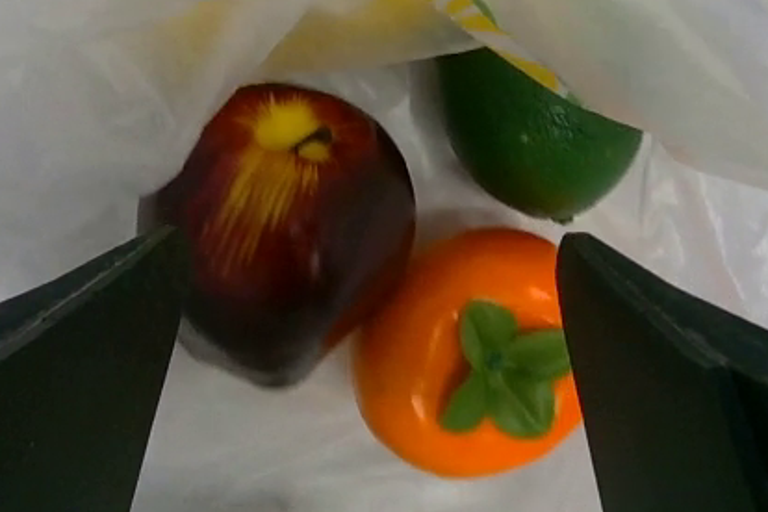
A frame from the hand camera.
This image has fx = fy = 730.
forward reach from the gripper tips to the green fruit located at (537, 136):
6 centimetres
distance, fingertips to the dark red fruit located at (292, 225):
3 centimetres
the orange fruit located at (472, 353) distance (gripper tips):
9 centimetres
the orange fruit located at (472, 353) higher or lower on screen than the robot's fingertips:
lower
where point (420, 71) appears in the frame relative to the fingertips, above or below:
above
